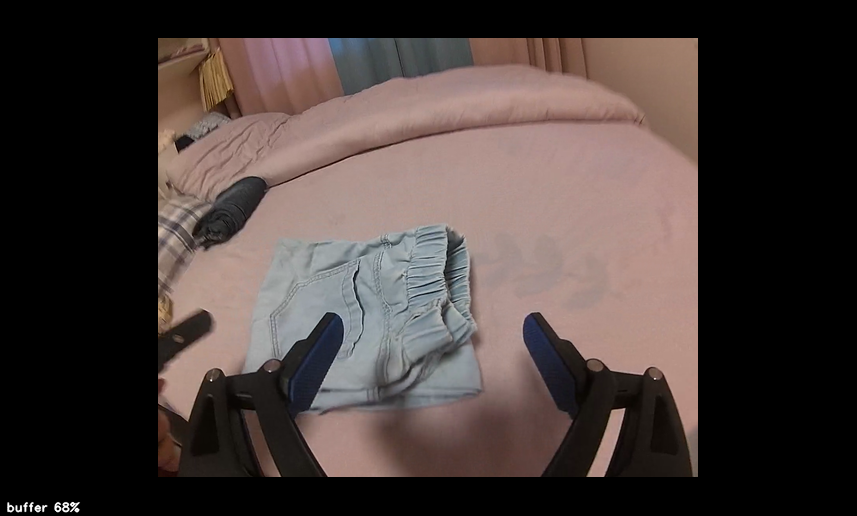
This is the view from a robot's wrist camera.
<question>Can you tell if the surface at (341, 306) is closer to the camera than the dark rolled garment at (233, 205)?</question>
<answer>Yes</answer>
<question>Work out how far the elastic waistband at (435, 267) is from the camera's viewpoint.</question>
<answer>19 cm</answer>
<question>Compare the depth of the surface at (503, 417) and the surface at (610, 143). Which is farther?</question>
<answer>The surface at (610, 143)</answer>
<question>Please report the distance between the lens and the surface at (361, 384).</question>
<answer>16 cm</answer>
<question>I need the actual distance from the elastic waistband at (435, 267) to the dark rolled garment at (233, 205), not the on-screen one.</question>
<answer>58 cm</answer>
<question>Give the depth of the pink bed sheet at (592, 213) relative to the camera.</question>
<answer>25 cm</answer>
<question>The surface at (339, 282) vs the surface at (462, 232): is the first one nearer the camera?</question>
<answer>Yes</answer>
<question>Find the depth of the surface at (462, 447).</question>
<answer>13 cm</answer>
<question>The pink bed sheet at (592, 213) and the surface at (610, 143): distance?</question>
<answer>29 cm</answer>
